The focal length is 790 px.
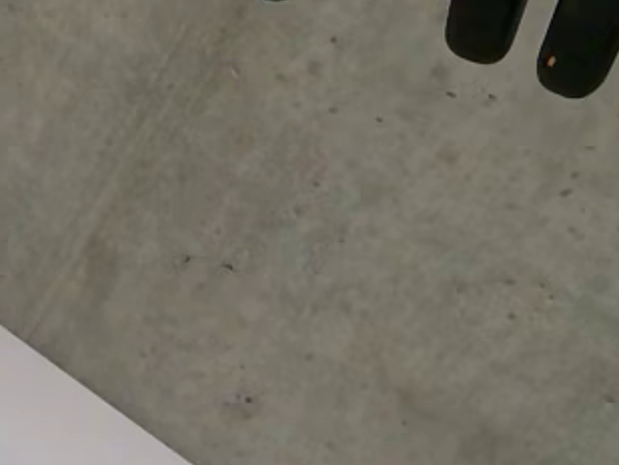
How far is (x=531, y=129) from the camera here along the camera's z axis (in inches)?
25.45

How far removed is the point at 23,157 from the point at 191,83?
0.178 m

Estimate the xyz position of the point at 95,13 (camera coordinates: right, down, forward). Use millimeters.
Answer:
(-196, -200, 710)

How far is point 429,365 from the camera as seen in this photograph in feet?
2.177

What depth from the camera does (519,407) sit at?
651mm

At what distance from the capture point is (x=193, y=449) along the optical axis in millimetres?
700

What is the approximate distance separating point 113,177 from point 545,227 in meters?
0.376

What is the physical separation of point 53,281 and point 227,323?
0.172m

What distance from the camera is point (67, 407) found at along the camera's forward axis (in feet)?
2.142

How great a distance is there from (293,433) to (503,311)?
0.676 ft

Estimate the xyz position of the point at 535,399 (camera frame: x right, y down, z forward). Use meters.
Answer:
(0.182, 0.135, 0.649)

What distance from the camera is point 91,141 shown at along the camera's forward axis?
713mm

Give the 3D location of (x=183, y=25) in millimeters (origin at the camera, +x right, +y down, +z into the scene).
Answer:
(-112, -184, 696)

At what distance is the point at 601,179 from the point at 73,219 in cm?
45.6

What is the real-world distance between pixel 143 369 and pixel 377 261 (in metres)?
0.233

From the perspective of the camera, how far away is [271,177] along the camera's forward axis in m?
0.685

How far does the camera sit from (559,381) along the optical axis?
64.6cm

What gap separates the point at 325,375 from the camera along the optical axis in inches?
26.71
